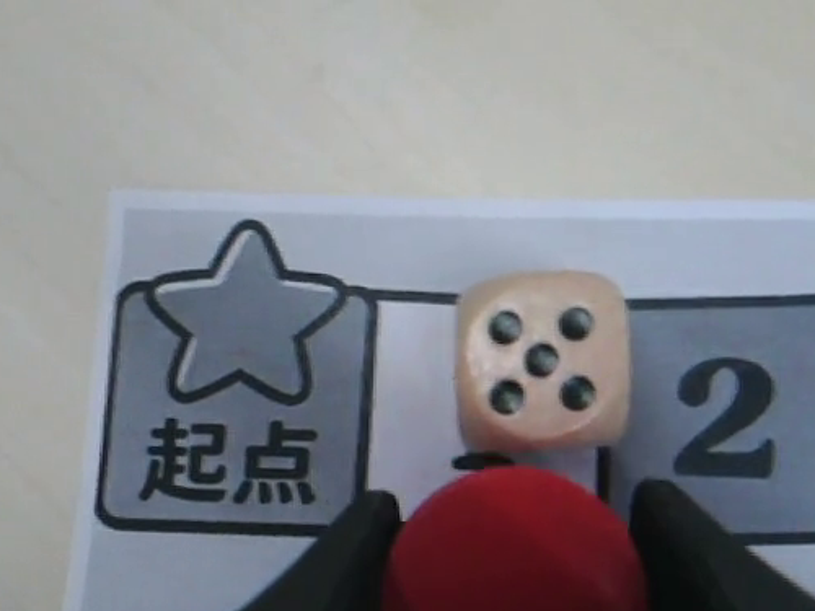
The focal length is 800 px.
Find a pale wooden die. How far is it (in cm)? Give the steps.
Pixel: (543, 370)
Edge pixels: (536, 272), (547, 448)
Span in pixels = sqrt((547 - 536)**2 + (448 - 272)**2) = 176 px
Physical span ~ 2.9 cm
Depth = focal length * physical span / span in pixels = 800 * 2.9 / 176 = 13.2 cm
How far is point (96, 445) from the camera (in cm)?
16.3
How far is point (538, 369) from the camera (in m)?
0.131
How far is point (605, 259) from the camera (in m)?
0.161
